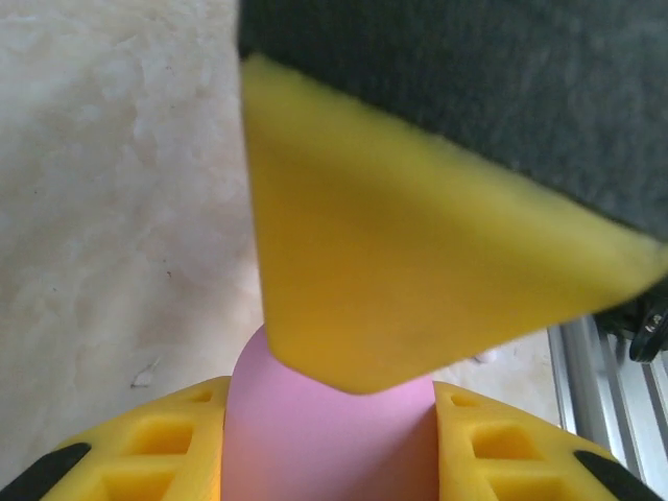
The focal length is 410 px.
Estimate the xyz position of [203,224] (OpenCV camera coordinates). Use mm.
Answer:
(-68, -16, 226)

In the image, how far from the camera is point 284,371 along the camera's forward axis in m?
0.076

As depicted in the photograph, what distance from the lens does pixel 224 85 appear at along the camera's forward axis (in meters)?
0.290

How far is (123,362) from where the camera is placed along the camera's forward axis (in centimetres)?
17.9

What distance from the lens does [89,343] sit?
0.179 m

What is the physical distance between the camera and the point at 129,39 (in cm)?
28.7

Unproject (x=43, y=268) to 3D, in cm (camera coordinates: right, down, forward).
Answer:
(-13.3, 0.7, 19.0)

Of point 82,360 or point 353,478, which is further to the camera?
point 82,360

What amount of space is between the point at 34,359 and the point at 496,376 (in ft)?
0.742

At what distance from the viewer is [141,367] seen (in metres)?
0.180

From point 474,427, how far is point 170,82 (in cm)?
28.5

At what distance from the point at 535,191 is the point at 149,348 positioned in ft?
0.620

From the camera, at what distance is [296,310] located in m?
0.045

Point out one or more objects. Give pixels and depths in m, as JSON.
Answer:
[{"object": "case", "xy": [314, 454], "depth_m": 0.070}]

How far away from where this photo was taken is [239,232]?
230 millimetres

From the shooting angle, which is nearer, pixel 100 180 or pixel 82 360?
pixel 82 360

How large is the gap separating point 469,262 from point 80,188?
23.5cm

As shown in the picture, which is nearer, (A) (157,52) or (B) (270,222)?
(B) (270,222)
